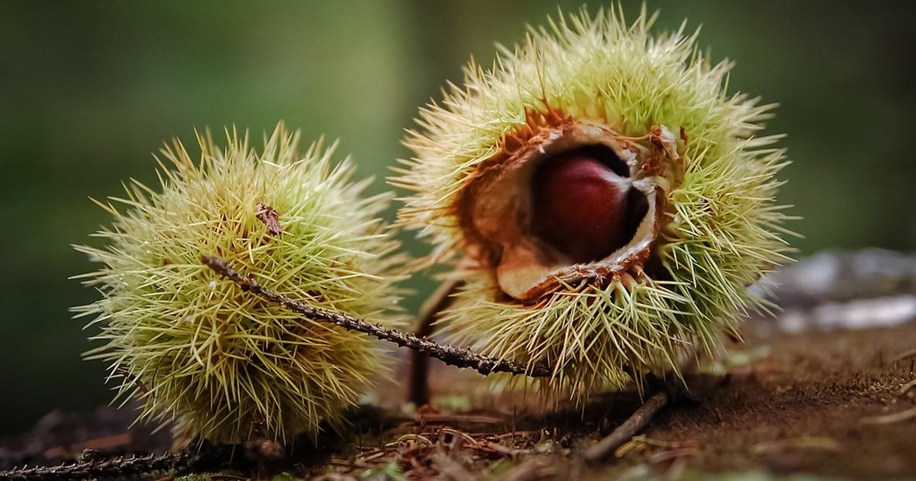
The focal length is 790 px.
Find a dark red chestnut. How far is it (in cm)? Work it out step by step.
Position in the image: (581, 206)
Edge pixels: (552, 158), (609, 254)
Size in pixels = √((609 - 552)² + (254 - 158)²) = 112 px
Real size ≈ 2.0 cm
Depth = focal length × real size / size in pixels = 790 × 2.0 / 112 = 14.1 cm
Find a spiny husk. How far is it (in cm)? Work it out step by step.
Position in the image: (688, 226)
Edge pixels: (504, 48), (702, 350)
Size in pixels = √((702 - 504)² + (350 - 48)²) = 361 px
Real size ≈ 6.2 cm
Depth = focal length × real size / size in pixels = 790 × 6.2 / 361 = 13.6 cm
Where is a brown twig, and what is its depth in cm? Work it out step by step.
Position in the image: (379, 330)
Edge pixels: (200, 258), (549, 373)
Size in pixels = √((549 - 200)² + (373 - 258)²) = 367 px
Real size ≈ 5.7 cm
Depth = focal length × real size / size in pixels = 790 × 5.7 / 367 = 12.3 cm
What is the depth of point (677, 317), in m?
0.133
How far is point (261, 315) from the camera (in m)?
0.123
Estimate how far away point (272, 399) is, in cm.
12.9
